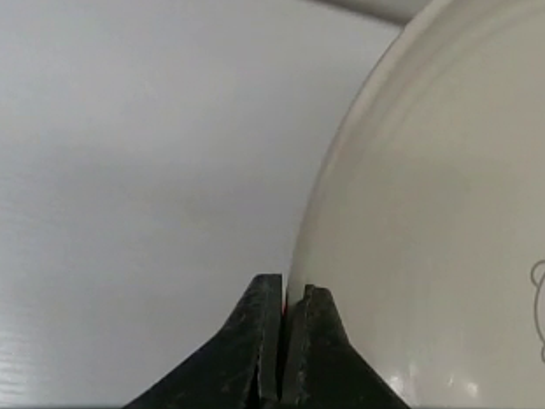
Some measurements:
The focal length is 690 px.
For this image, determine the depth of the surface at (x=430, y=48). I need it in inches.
6in
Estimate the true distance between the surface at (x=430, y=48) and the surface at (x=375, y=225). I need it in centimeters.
4cm
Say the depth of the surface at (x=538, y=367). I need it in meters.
0.18m
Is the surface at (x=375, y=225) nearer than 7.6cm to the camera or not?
no
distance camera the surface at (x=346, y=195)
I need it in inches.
6in
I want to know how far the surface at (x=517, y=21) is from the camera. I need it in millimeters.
160mm
